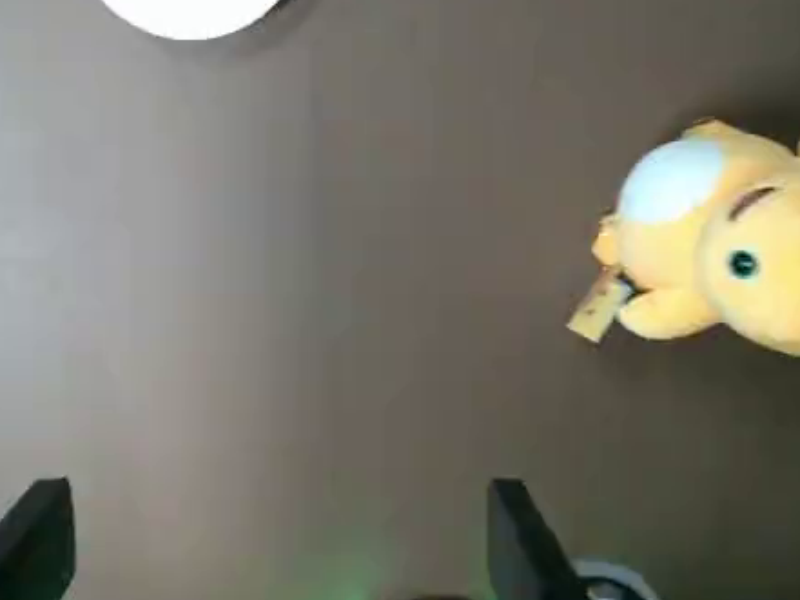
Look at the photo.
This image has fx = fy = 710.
[INFO] pre-approach fingertip alignment for the yellow plush toy at 735,231: Right by 252mm, up by 29mm.
